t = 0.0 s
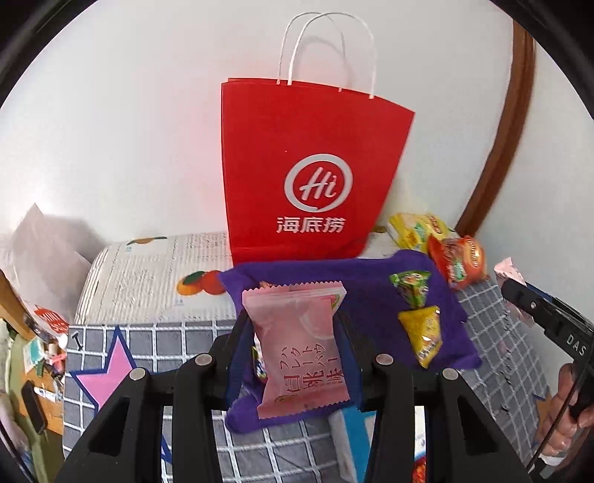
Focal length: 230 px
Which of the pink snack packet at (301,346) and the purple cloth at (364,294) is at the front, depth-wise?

The pink snack packet.

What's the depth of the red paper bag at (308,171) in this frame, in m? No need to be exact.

0.25 m.

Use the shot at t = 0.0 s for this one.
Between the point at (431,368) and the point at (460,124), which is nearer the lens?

The point at (431,368).

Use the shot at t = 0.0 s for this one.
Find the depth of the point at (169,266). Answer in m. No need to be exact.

0.34 m.

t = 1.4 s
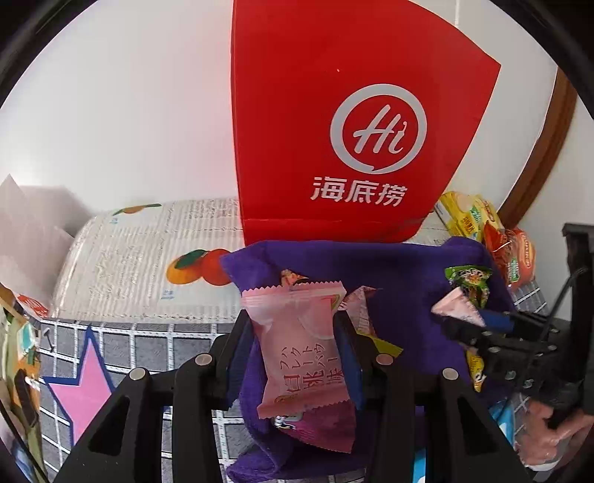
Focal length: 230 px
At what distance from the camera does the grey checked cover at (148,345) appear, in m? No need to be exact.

0.17 m.

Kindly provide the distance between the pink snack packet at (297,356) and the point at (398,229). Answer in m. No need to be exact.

0.21 m.

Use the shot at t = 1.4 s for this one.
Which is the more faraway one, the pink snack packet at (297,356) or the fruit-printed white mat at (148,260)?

The fruit-printed white mat.

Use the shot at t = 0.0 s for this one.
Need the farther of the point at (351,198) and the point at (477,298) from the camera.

The point at (477,298).

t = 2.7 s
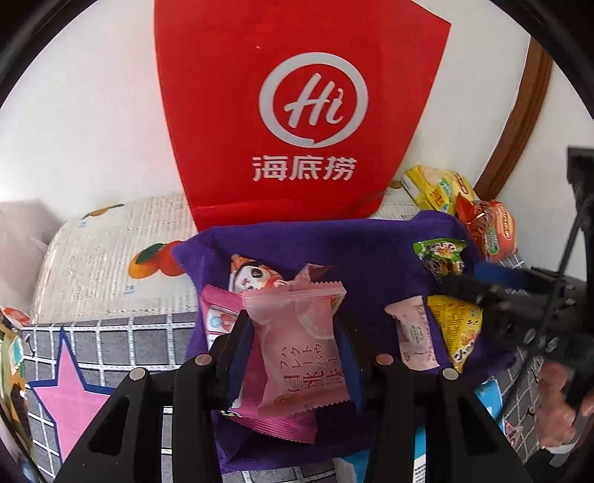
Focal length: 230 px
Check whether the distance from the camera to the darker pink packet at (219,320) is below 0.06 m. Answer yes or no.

No.

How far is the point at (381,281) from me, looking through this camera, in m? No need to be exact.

0.23 m.

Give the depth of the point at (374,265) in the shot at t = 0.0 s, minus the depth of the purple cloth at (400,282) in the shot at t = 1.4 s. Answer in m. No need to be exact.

0.11 m.

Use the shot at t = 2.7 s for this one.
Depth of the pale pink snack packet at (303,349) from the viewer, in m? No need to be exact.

0.10 m.

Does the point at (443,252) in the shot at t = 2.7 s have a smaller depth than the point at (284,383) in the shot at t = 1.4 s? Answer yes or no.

No.

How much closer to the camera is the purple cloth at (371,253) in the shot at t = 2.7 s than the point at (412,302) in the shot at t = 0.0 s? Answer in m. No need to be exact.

0.07 m.

